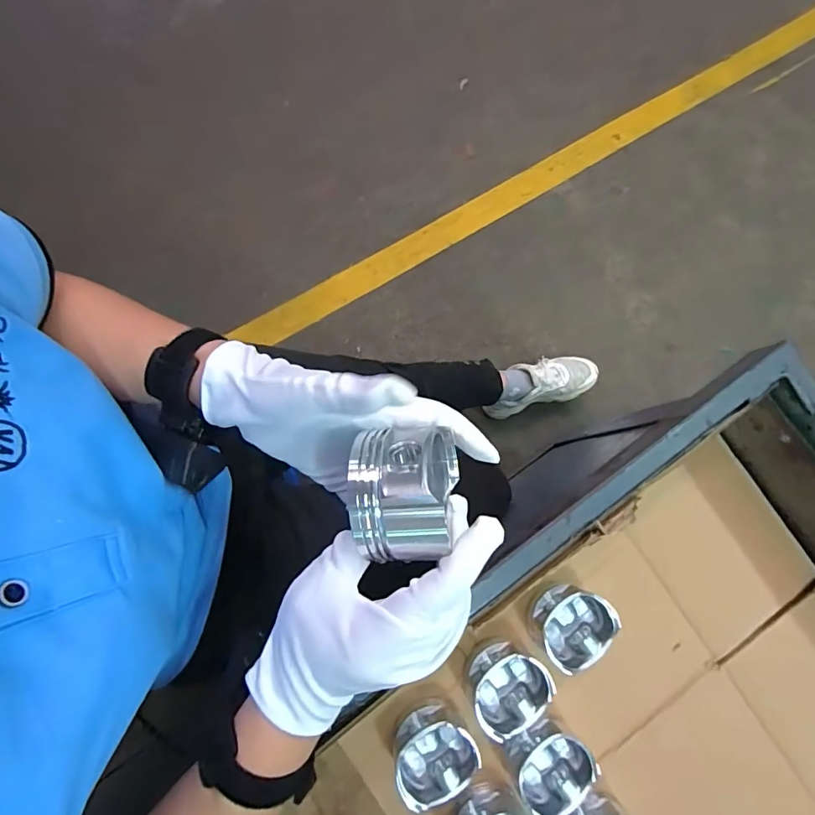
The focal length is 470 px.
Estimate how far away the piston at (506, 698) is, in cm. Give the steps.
Endpoints: (483, 646), (529, 728)
Actual size ≈ 9.1 cm
Size in the image = √((529 - 483)² + (728 - 646)²) = 94 px
Depth = focal length × actual size / size in the image = 470 × 9.1 / 94 = 45.5 cm
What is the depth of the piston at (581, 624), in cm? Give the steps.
Endpoints: (540, 595), (602, 656)
Actual size ≈ 8.9 cm
Size in the image = √((602 - 540)² + (656 - 595)²) = 87 px
Depth = focal length × actual size / size in the image = 470 × 8.9 / 87 = 48.1 cm
